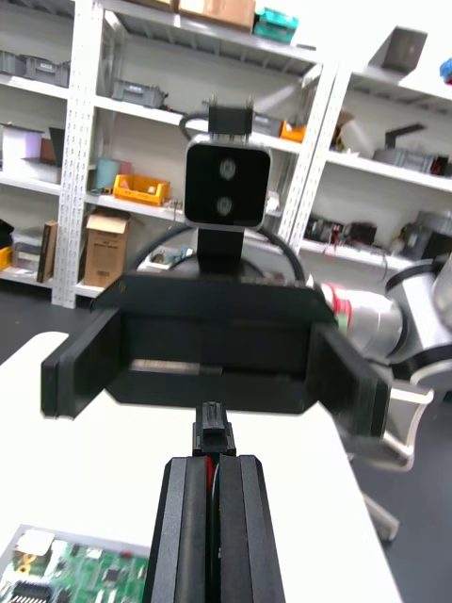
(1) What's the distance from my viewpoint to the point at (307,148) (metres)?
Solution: 2.102 metres, roughly.
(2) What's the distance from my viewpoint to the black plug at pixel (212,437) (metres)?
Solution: 0.114 metres, roughly.
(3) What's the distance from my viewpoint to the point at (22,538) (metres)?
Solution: 0.313 metres, roughly.
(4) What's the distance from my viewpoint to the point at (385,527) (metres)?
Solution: 1.378 metres, roughly.
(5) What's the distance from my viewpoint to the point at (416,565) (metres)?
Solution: 1.314 metres, roughly.
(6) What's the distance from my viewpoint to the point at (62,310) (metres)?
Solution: 2.132 metres, roughly.
